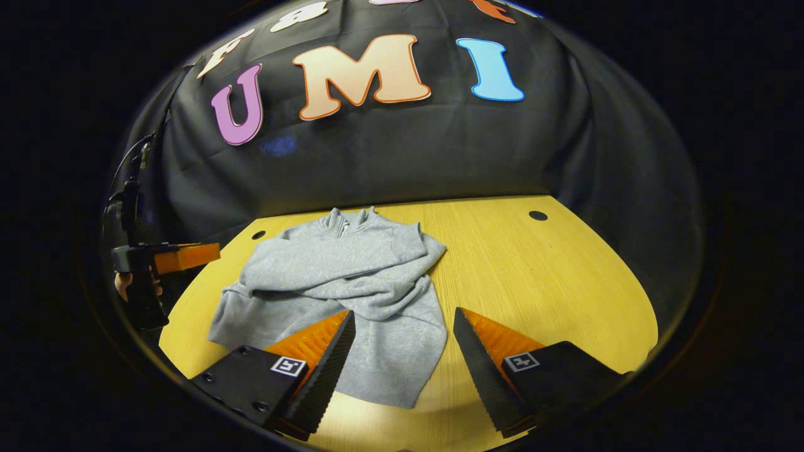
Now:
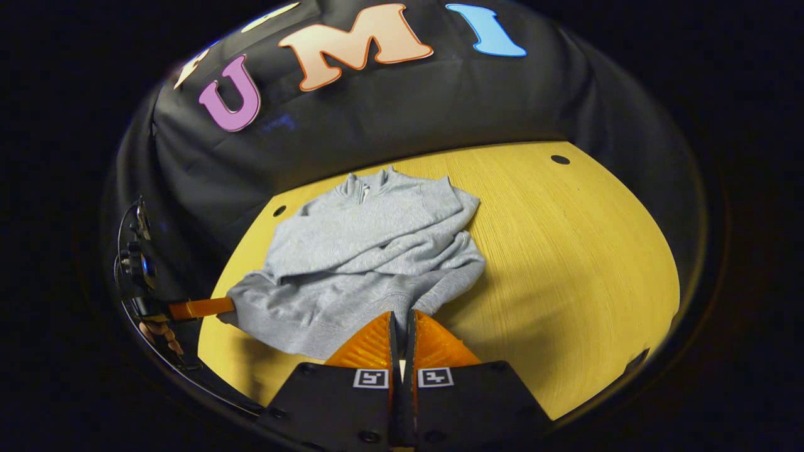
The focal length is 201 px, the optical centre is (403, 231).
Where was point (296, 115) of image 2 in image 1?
[291, 142]
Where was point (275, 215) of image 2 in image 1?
[254, 237]
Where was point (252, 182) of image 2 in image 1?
[239, 199]
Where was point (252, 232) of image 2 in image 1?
[231, 247]
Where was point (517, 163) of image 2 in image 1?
[492, 216]
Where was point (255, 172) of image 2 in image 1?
[245, 189]
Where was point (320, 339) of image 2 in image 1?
hidden
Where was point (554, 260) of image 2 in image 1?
[511, 313]
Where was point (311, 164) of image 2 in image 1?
[297, 193]
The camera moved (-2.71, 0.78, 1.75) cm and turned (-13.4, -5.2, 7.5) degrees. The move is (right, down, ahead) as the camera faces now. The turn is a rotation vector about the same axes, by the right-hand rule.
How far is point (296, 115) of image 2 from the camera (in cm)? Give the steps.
Match in image 1: (291, 142)
Lens distortion: too large to triangulate
Estimated depth ≈ 41.1 cm
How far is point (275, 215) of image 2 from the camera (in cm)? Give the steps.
Match in image 1: (254, 237)
Lens distortion: too large to triangulate
Estimated depth ≈ 56.6 cm
